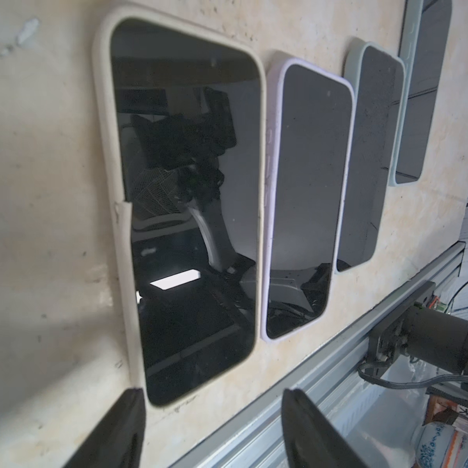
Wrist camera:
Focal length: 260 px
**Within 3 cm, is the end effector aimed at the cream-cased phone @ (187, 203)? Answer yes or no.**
No.

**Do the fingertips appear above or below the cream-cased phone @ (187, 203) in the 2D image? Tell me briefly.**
The fingertips appear below the cream-cased phone @ (187, 203) in the 2D image.

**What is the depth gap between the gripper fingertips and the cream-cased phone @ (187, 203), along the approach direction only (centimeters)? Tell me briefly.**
4.4 cm along the approach axis.

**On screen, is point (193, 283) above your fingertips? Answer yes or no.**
Yes.

